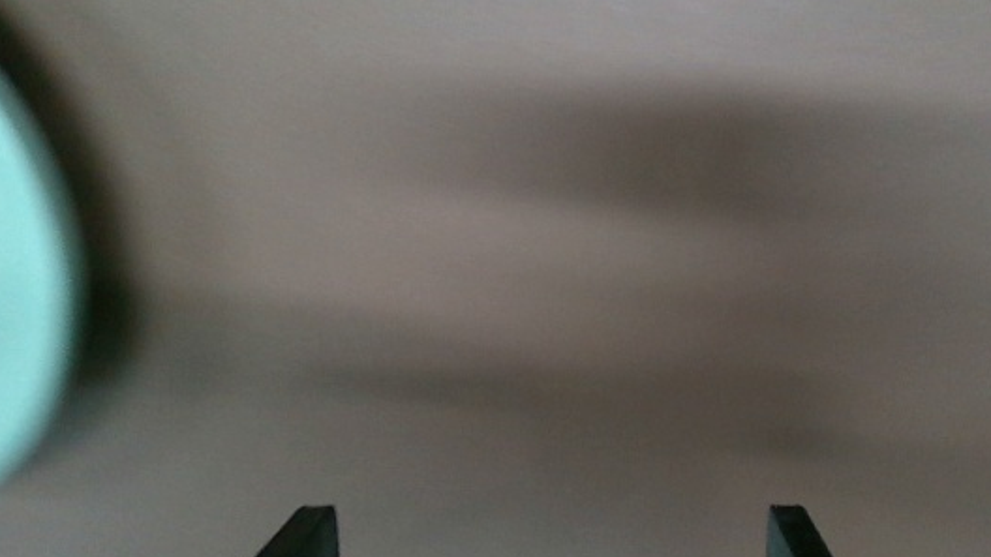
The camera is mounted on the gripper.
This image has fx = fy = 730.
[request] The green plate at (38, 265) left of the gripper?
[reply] Yes.
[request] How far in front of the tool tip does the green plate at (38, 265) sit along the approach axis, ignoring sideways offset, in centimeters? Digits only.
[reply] 4
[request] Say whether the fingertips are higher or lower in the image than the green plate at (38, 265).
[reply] Lower.
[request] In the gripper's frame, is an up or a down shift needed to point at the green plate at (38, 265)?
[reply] up
